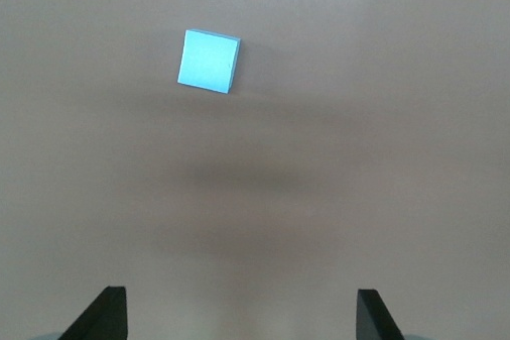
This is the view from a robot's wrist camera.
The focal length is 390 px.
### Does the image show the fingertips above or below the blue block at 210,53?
below

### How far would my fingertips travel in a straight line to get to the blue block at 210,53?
approximately 33.9 centimeters

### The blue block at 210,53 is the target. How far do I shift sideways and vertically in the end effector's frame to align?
left: 5.7 centimeters, up: 14.6 centimeters

